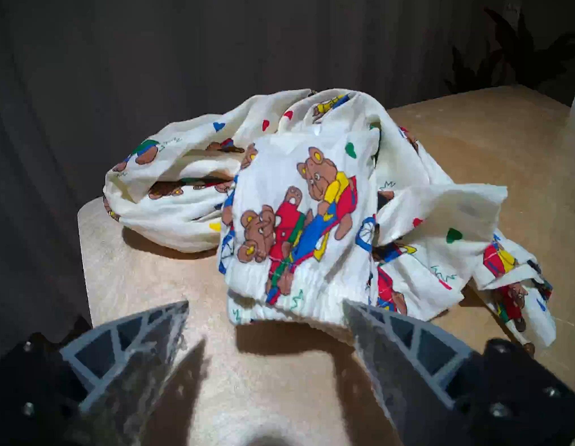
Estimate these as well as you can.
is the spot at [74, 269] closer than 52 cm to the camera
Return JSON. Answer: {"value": false}
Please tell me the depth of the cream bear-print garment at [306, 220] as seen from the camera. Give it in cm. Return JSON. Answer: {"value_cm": 11.7}
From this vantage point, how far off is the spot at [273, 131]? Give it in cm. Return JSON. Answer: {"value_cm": 22.1}
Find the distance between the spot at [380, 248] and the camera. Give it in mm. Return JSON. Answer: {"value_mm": 172}
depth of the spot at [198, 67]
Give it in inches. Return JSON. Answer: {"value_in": 27.9}
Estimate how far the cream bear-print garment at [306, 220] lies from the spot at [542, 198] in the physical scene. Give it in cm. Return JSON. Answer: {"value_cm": 31.9}
